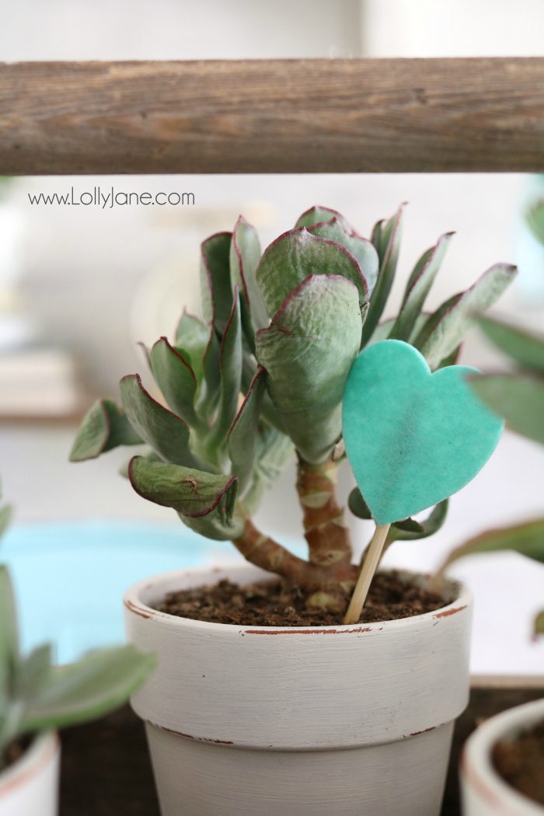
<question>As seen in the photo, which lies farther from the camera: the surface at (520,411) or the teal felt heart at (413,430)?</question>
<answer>the teal felt heart at (413,430)</answer>
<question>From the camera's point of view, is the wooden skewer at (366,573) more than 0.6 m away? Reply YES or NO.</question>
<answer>NO</answer>
